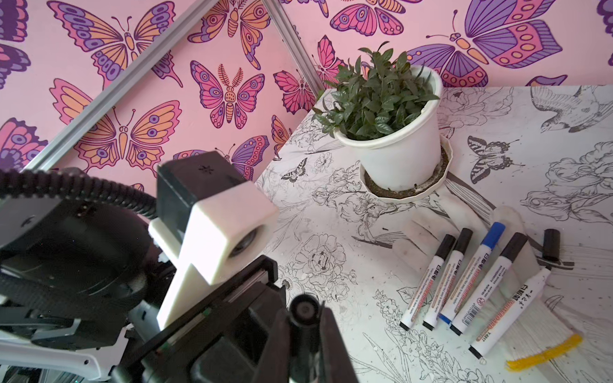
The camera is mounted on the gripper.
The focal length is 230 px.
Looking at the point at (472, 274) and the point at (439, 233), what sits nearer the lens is the point at (472, 274).
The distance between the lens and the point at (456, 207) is 0.36m.
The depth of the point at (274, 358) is 0.07m.
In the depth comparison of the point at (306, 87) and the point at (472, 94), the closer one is the point at (472, 94).
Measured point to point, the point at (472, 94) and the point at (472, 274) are 0.34m apart.
